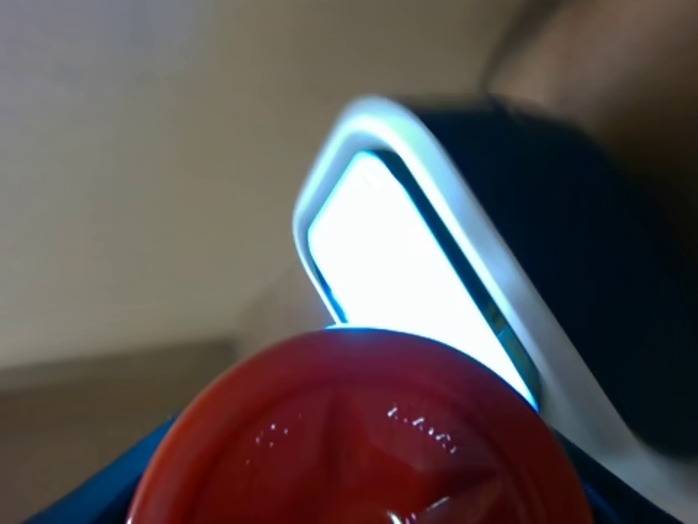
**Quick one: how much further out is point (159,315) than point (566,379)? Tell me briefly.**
Approximately 51.5 centimetres.

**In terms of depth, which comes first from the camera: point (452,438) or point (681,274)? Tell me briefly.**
Point (452,438) is closer to the camera.

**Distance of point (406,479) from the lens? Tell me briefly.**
6.4 centimetres.

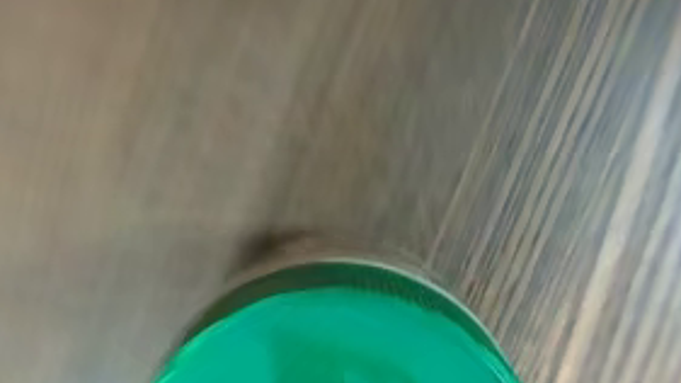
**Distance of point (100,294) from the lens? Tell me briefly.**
19.5 centimetres.

